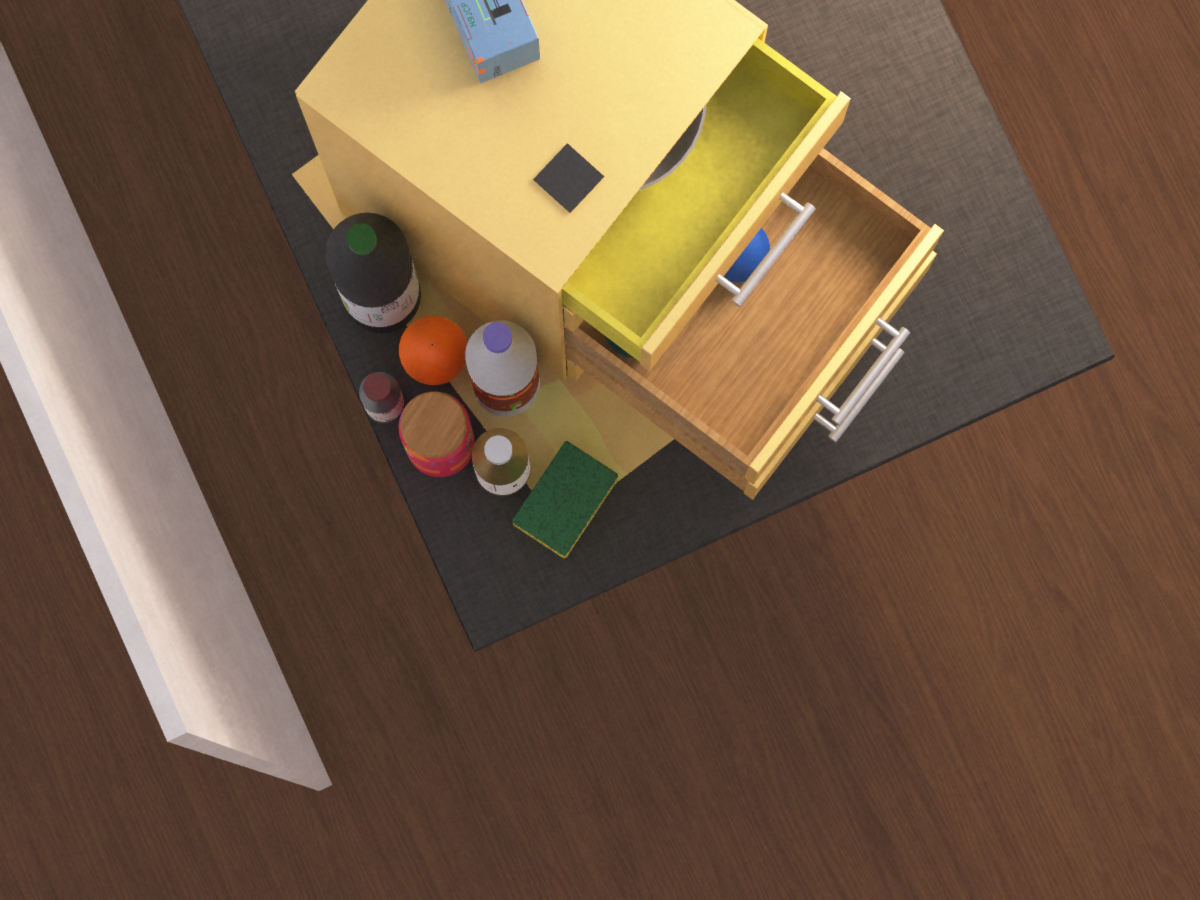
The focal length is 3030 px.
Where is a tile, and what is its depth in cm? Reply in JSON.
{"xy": [568, 178], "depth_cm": 292.7}
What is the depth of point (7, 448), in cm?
435.8
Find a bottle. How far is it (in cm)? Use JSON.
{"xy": [503, 368], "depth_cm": 320.3}
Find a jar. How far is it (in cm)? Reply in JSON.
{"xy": [436, 434], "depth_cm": 327.4}
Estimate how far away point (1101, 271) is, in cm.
439.5
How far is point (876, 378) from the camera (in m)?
3.265
